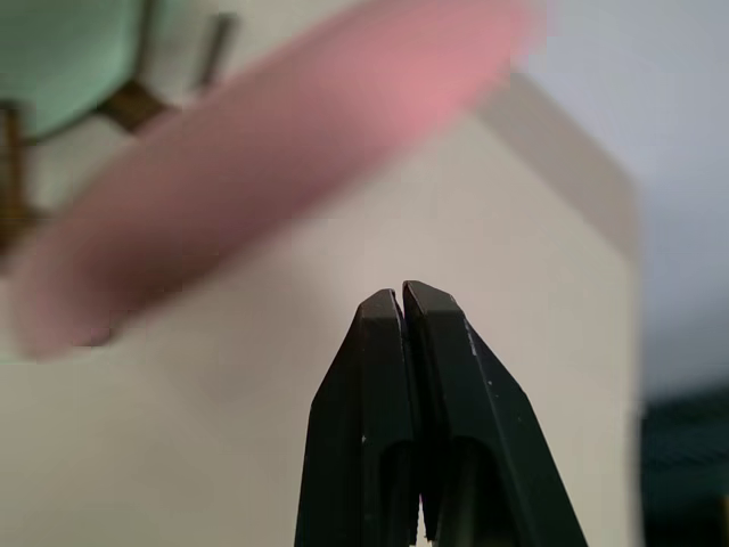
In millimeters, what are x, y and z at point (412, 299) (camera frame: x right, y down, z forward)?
(10, 5, 85)

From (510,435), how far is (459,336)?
1.7cm

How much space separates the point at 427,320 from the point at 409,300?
1.3 centimetres

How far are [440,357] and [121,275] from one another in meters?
0.055

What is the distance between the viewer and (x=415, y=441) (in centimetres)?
6.0

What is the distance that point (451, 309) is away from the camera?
0.259 feet

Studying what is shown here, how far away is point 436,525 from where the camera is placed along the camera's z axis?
0.066 m

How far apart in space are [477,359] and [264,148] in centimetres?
4.6

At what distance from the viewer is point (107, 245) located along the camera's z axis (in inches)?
3.01

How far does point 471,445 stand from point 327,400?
0.069 feet

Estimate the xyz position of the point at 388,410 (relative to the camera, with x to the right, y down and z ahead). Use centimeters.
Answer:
(0.4, 1.9, 6.2)

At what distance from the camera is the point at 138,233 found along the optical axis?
0.074m

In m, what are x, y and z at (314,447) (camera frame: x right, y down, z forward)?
(-0.006, 0.024, 0.061)

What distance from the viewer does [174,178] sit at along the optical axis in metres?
0.072

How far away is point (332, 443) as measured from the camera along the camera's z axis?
0.061m

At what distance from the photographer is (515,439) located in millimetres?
61

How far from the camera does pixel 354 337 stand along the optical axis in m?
0.079
